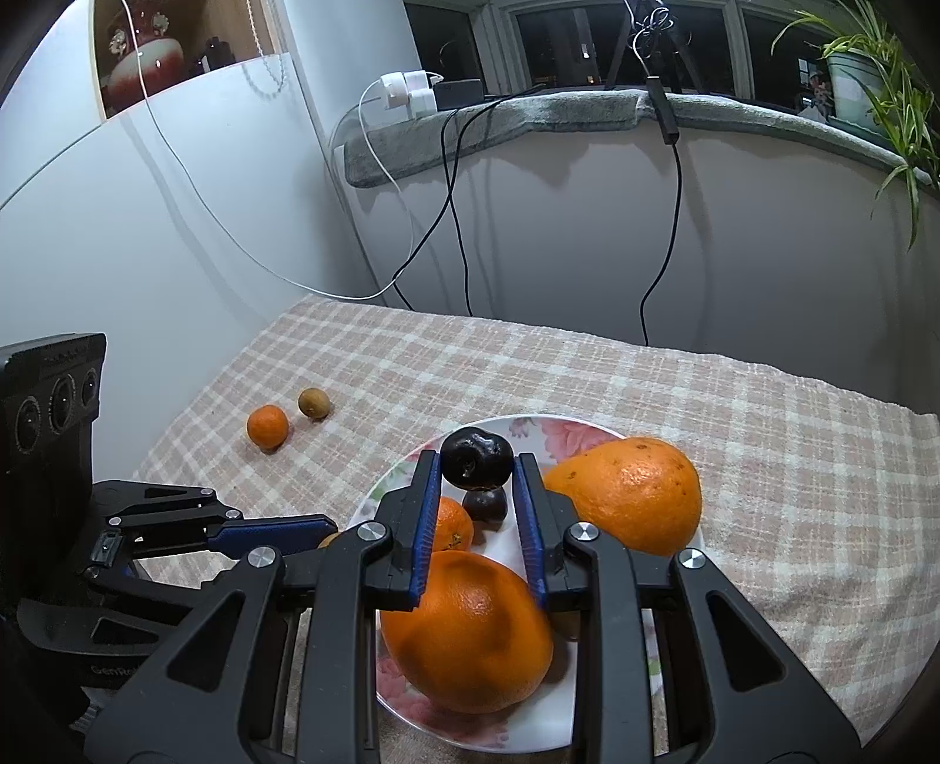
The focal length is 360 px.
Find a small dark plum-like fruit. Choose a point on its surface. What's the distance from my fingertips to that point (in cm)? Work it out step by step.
Where the fingertips would meet: pixel (475, 471), depth ≈ 12.9 cm
Small dark plum-like fruit: pixel (474, 457), depth ≈ 11.4 cm
Forward = object depth − fingertip depth = 11.4 − 12.9 = -1.5 cm
Right of the fingertips ≈ 0.0 cm
Down from the fingertips ≈ -0.9 cm
Total distance = √(forward² + right² + down²) = √((-1.5)² + 0.0² + (-0.9)²) = 1.7 cm
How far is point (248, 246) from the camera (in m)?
0.42
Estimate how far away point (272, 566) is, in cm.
6.2
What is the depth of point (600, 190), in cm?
34.0
